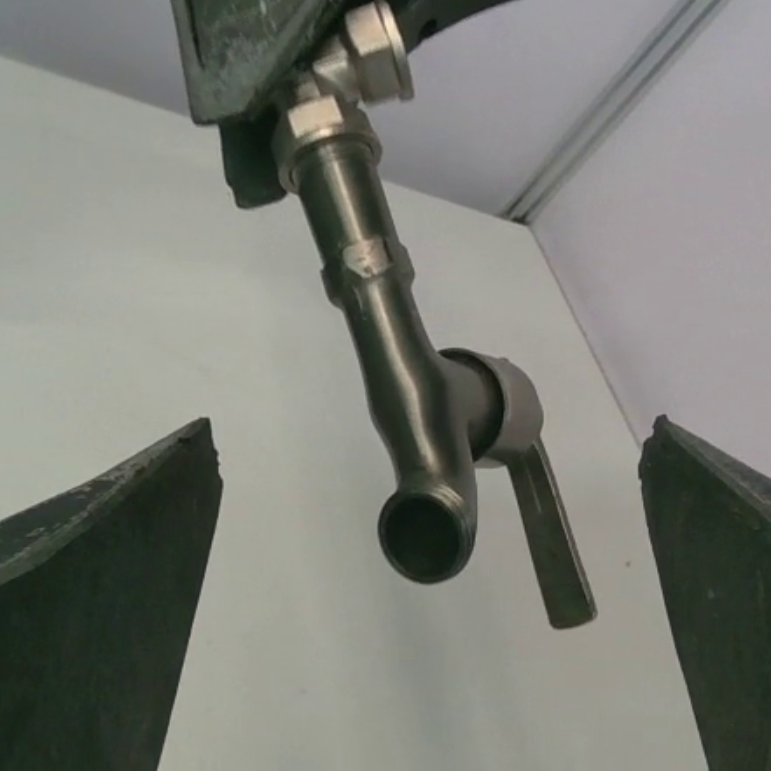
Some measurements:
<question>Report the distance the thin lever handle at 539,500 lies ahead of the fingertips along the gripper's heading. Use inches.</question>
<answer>Looks like 0.6 inches.</answer>
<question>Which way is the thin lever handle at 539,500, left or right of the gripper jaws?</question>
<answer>Pretty sure it's right.</answer>
